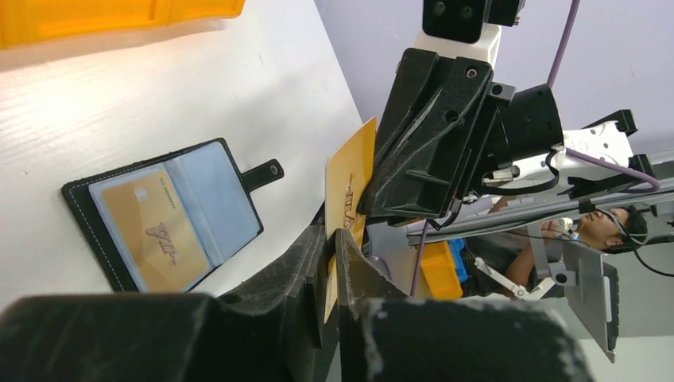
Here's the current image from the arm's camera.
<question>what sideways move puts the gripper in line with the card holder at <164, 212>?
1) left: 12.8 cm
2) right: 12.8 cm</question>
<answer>1</answer>
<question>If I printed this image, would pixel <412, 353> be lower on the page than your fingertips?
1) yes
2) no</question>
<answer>1</answer>
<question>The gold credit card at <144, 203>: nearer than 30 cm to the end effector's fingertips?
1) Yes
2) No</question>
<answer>1</answer>
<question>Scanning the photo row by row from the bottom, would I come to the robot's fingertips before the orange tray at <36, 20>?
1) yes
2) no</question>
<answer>1</answer>
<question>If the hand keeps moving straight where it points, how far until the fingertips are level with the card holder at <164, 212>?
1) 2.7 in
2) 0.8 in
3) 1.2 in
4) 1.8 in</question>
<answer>1</answer>
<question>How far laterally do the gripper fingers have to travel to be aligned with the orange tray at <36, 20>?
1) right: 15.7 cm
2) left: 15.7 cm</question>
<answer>2</answer>
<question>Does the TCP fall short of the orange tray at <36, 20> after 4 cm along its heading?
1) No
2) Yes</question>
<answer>2</answer>
